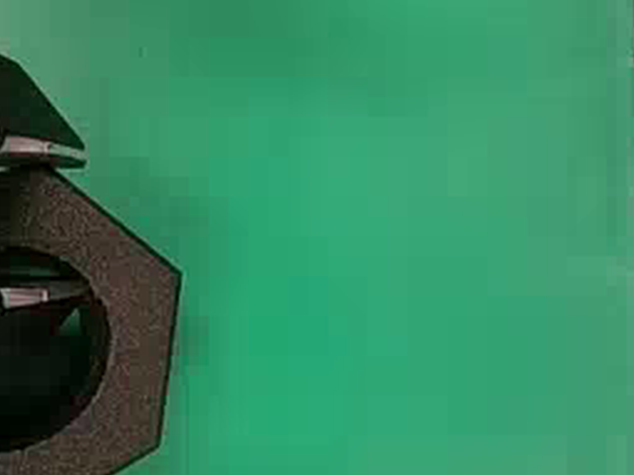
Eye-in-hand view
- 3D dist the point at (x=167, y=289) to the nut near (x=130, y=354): 23 mm
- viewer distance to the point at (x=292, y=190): 270 mm
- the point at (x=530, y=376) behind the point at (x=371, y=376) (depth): 52 mm
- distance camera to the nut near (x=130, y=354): 165 mm
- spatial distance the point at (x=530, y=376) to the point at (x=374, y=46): 220 mm
